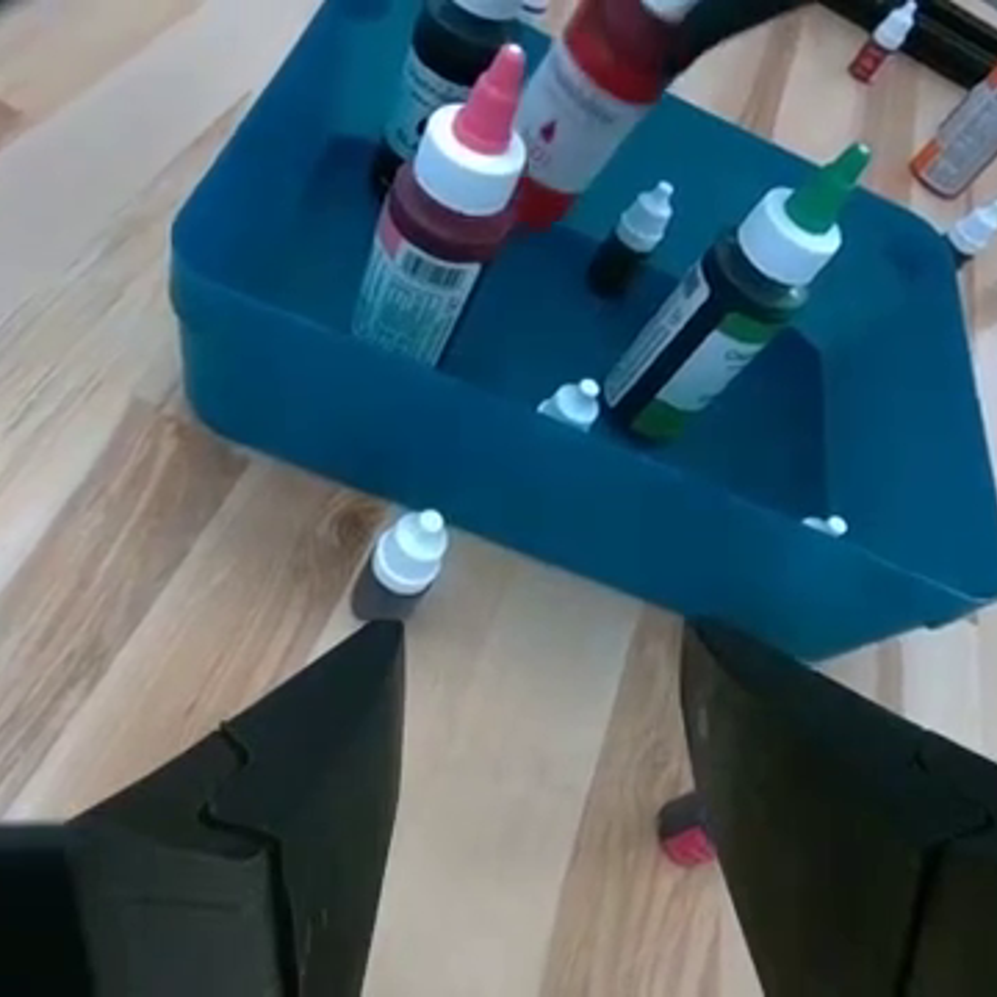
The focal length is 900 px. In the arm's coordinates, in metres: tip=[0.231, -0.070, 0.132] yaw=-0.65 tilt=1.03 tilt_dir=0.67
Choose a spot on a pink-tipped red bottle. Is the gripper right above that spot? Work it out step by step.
Pink-tipped red bottle: at (441, 206)
Spot straight below the gripper: (285, 906)
Offset right in the picture ≈ -0.001 m
Offset up in the picture ≈ 0.153 m
Picture right, in the arm's axes = (cos(yaw), sin(yaw)) = (cos(-0.65), sin(-0.65)) = (0.796, -0.605)
Picture up, in the arm's axes = (-sin(yaw), cos(yaw)) = (0.605, 0.796)
Move = offset right × picture right + offset up × picture up = -0.001 × (0.796, -0.605) + 0.153 × (0.605, 0.796) = (0.092, 0.122) m
Goal = tip + move = (0.231, -0.070) + (0.092, 0.122) = (0.323, 0.052) m
Length of the move = √(0.092² + 0.122²) = 0.153 m
Lined up (within 0.02 m)? 0.153 ≥ 0.02, so no
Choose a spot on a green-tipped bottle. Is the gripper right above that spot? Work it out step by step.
Green-tipped bottle: at (726, 308)
Spot straight below the gripper: (285, 906)
Offset right in the picture ≈ 0.097 m
Offset up in the picture ≈ 0.164 m
Picture right, in the arm's axes = (cos(yaw), sin(yaw)) = (cos(-0.65), sin(-0.65)) = (0.796, -0.605)
Picture up, in the arm's axes = (-sin(yaw), cos(yaw)) = (0.605, 0.796)
Move = offset right × picture right + offset up × picture up = 0.097 × (0.796, -0.605) + 0.164 × (0.605, 0.796) = (0.176, 0.072) m
Goal = tip + move = (0.231, -0.070) + (0.176, 0.072) = (0.407, 0.002) m
Length of the move = √(0.176² + 0.072²) = 0.190 m
Lined up (within 0.02 m)? 0.190 ≥ 0.02, so no
